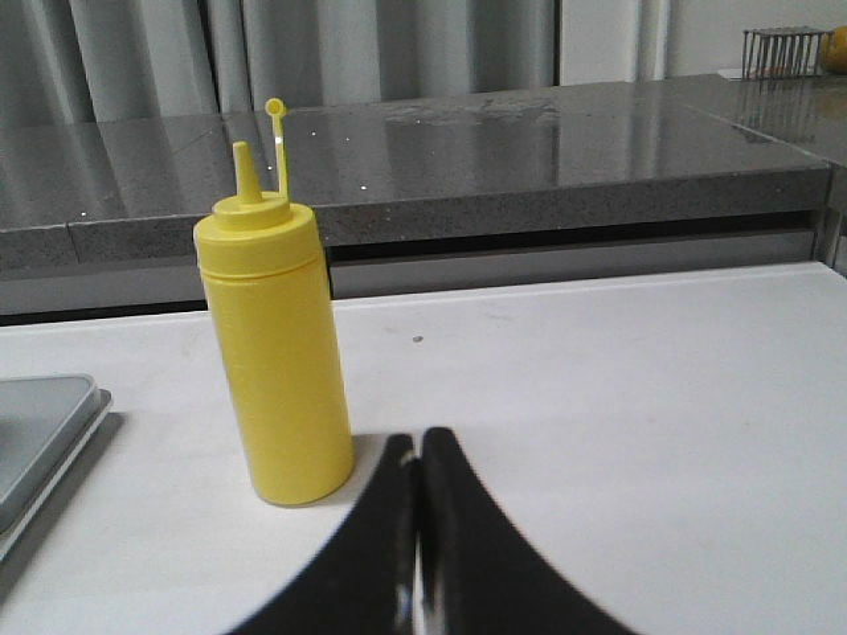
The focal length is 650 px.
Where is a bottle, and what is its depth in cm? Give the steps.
Position in the image: (275, 356)
Edges: (214, 320), (328, 292)
Size in the image = √((328 - 214)² + (320 - 292)²) = 117 px
Actual size ≈ 5.9 cm
Depth = focal length × actual size / size in the image = 650 × 5.9 / 117 = 32.8 cm
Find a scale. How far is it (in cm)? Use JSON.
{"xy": [41, 423], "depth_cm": 40.8}
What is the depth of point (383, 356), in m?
0.521
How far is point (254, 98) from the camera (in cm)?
112.0
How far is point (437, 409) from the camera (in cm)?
44.9
